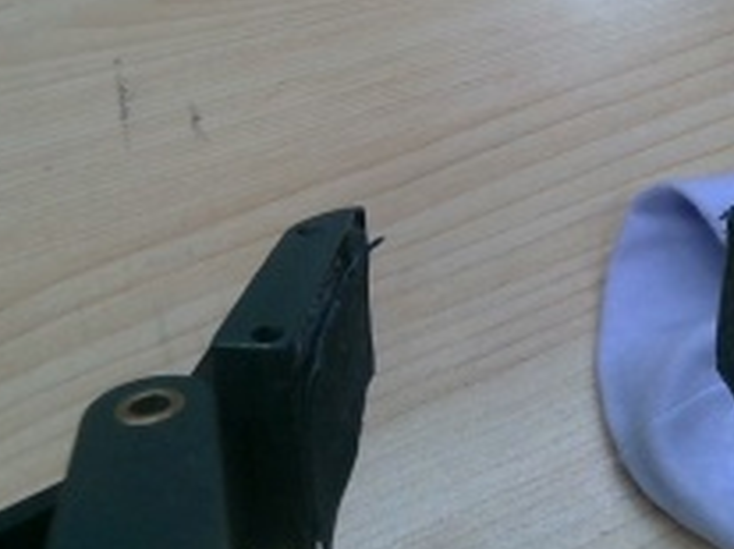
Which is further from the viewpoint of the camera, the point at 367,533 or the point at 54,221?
the point at 54,221

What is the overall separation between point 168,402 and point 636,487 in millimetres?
127

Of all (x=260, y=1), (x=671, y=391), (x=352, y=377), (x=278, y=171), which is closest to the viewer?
(x=352, y=377)

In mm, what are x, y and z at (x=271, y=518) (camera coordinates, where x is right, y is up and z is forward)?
(-9, -24, 78)

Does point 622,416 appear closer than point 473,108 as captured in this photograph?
Yes

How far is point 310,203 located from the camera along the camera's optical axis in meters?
0.221

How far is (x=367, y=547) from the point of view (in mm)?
170

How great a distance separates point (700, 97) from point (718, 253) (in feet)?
0.210

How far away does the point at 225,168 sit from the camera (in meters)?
0.232

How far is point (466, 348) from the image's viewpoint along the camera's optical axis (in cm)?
19.0

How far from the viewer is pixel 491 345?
190 millimetres

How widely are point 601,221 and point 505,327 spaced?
42mm

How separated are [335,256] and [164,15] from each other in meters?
0.212

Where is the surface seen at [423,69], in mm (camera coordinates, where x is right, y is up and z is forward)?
(19, 66, 243)

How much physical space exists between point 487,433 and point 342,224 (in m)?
0.097

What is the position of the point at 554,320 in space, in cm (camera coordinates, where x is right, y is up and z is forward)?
(4.8, -1.2, 19.1)

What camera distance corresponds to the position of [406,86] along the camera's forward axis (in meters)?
0.239

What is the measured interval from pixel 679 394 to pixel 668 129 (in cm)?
9.0

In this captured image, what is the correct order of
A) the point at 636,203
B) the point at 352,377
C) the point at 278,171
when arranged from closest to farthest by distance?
1. the point at 352,377
2. the point at 636,203
3. the point at 278,171

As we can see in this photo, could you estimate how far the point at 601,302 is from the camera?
7.52 inches

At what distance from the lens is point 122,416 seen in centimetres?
7.1

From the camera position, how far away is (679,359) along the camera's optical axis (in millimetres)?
167

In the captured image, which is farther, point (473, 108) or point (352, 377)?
point (473, 108)
